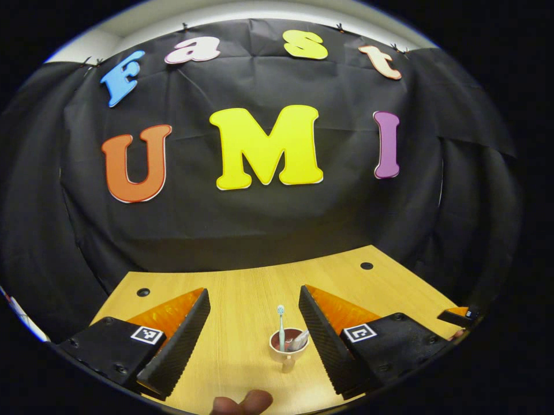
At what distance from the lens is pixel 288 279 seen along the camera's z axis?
1.903 ft

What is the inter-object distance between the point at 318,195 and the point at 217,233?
0.38m

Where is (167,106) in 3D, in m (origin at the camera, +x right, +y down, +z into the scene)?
(-0.364, -0.406, 0.464)

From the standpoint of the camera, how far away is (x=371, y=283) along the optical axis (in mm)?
519

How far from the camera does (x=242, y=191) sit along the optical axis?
574mm

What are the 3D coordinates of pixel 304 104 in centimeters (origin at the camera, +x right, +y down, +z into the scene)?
(10.3, -39.6, 53.4)

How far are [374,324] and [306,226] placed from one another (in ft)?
1.91

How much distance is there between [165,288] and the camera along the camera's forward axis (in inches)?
19.06

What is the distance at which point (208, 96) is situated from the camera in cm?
48.1

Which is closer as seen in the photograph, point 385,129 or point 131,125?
point 131,125

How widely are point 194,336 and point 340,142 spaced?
68.0 centimetres

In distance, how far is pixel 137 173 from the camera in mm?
490

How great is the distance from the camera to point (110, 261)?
0.50m

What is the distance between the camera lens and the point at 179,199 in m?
0.54

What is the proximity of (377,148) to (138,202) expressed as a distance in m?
0.88

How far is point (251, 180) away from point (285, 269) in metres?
0.38

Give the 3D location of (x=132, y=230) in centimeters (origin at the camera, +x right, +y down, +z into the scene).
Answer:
(-52.1, 9.4, 51.5)

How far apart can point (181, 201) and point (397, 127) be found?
0.88 m

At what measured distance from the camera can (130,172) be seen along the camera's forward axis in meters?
0.48
